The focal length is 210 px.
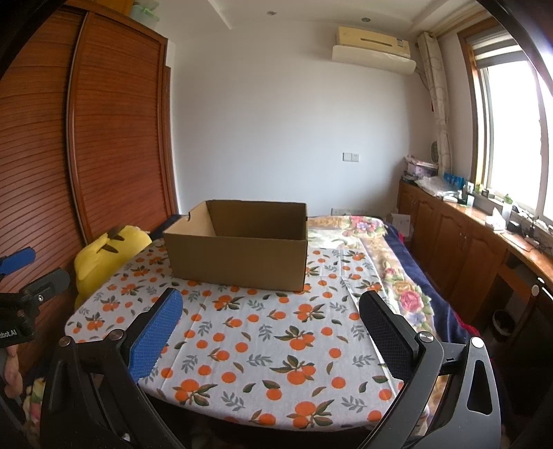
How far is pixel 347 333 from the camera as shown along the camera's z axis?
1.046ft

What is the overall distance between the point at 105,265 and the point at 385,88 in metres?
2.61

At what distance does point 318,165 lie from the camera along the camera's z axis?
206.7 centimetres

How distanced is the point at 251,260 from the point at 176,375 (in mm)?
255

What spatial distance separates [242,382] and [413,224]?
204.9cm

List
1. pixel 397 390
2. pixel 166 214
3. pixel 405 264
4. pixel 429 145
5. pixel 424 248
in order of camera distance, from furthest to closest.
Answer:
pixel 429 145 > pixel 424 248 > pixel 166 214 > pixel 405 264 > pixel 397 390

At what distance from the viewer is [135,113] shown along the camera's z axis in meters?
0.88

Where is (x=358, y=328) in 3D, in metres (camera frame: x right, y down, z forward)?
(0.156, 0.179, 0.327)

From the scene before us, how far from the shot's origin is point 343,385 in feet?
0.75

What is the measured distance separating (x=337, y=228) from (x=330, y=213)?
943 millimetres

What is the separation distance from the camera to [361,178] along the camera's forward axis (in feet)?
6.73

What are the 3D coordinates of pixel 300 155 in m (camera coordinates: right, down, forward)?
(0.298, -0.741, 2.049)

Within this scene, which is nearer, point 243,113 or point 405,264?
point 405,264

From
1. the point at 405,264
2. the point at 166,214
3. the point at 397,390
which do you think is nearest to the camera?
the point at 397,390

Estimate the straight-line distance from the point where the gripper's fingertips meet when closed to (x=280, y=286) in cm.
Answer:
31.2

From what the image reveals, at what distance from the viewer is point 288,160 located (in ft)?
6.84

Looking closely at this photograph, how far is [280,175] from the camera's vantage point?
2.16 metres

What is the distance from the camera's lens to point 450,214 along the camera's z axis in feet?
3.69

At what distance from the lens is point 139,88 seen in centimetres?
84.5

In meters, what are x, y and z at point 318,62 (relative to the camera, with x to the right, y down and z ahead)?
(0.477, -1.668, 1.621)

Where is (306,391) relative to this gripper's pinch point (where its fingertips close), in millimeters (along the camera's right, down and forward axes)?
(48, 188, 97)

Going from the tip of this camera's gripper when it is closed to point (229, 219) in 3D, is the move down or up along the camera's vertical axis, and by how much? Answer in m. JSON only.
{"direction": "up", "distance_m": 0.065}

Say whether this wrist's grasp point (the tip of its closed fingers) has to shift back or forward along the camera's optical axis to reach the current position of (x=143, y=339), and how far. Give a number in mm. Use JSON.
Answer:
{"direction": "back", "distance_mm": 64}

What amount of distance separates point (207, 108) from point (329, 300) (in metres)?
2.24

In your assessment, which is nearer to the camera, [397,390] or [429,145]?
[397,390]

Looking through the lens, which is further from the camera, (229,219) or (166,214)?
(166,214)

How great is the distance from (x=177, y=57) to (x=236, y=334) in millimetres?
2753
